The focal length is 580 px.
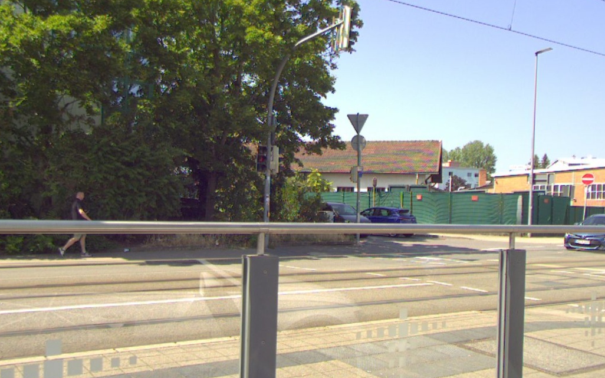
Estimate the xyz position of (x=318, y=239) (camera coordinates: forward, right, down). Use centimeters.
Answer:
(2061, 52, 173)

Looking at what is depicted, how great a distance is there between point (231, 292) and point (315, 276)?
2230 mm

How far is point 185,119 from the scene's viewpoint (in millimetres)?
17246

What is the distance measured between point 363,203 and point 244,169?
1795 centimetres

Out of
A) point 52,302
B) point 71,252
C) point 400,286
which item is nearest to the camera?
point 52,302

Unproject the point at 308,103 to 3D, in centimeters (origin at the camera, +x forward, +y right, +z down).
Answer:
(2251, 18, -311)

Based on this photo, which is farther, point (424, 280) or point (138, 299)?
point (424, 280)

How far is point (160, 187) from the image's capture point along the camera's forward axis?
16862 mm

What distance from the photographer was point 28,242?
577 inches

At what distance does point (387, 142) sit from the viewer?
54748 mm

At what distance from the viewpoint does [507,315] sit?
19.7ft

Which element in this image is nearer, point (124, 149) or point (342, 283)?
point (342, 283)

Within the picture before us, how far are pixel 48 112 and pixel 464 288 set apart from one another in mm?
11026

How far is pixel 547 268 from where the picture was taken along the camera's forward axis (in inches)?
504

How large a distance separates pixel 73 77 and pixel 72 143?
3231 mm

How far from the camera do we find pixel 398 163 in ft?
163

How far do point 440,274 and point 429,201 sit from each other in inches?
874

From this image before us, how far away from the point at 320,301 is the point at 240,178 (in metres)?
13.2

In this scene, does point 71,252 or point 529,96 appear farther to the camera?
point 529,96

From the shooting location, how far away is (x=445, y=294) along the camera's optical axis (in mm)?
8480

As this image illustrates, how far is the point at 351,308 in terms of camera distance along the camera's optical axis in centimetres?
730

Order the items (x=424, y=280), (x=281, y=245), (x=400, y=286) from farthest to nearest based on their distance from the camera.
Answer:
(x=281, y=245) → (x=424, y=280) → (x=400, y=286)

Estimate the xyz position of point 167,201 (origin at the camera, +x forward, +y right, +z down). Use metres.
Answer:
(17.32, -4.10, 0.35)
